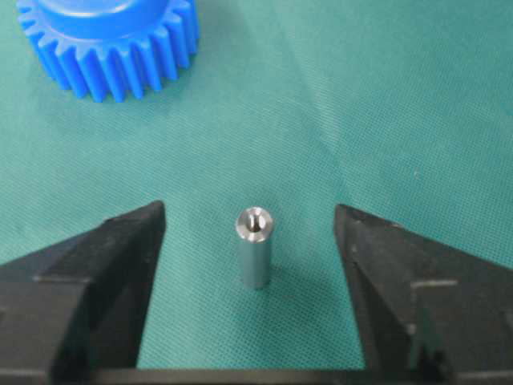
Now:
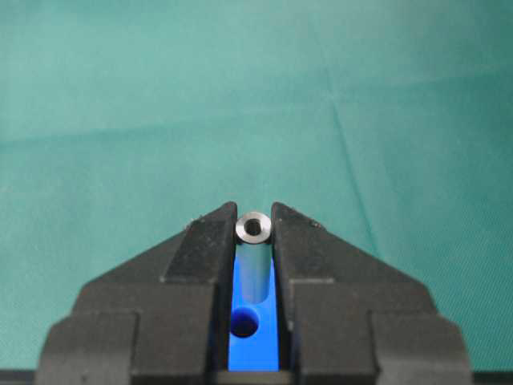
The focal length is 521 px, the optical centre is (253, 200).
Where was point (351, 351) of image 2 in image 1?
on the gripper
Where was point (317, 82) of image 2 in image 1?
out of view
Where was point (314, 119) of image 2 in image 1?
out of view
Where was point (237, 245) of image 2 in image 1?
moved
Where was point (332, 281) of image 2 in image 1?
on the gripper
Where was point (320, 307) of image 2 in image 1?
on the gripper
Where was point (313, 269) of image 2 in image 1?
on the gripper
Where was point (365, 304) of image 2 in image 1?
on the gripper
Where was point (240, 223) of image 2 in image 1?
moved
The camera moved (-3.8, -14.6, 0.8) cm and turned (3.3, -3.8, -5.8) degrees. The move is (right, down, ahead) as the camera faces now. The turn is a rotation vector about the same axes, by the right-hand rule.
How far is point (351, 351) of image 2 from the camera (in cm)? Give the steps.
Same point in image 1: it moves with the camera, so can't triangulate
Depth by eye ≈ 7.9 cm
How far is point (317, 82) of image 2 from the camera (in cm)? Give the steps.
Same point in image 1: out of view, so can't triangulate
Depth by eye ≈ 35.4 cm
